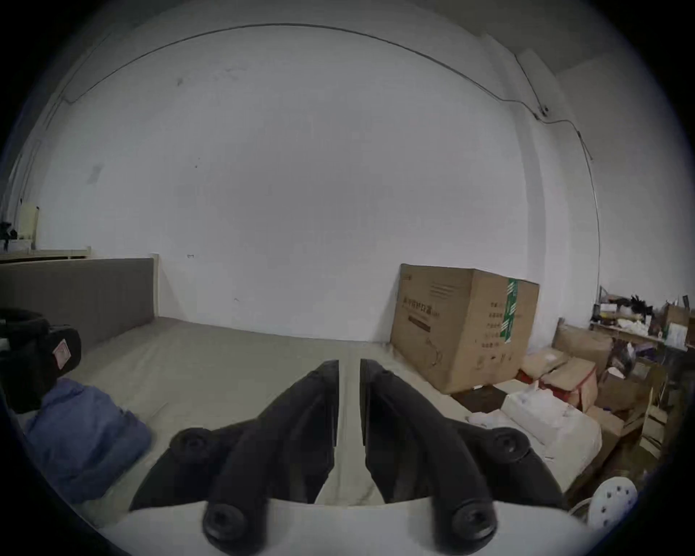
I'm trying to tell which is farther from the camera, the spot at (477, 246) or the spot at (205, 424). Answer: The spot at (477, 246)
What's the camera depth reading for the spot at (375, 186)? Answer: 112.8 centimeters
How far does the spot at (335, 282) lie from the point of view of this shot? Answer: 114.6 centimeters
Camera-to-spot at (451, 158) range? Answer: 118.2 centimeters
how far is it the spot at (375, 186) to the spot at (205, 424) Answer: 130.7 centimeters
camera to the spot at (278, 241) distance pls Answer: 106.4 centimeters
What's the distance from my viewpoint to the spot at (379, 296)? Answer: 120.4 centimeters
Calculate the distance from the spot at (477, 246) to the spot at (278, 241). Answer: 133.5 centimeters
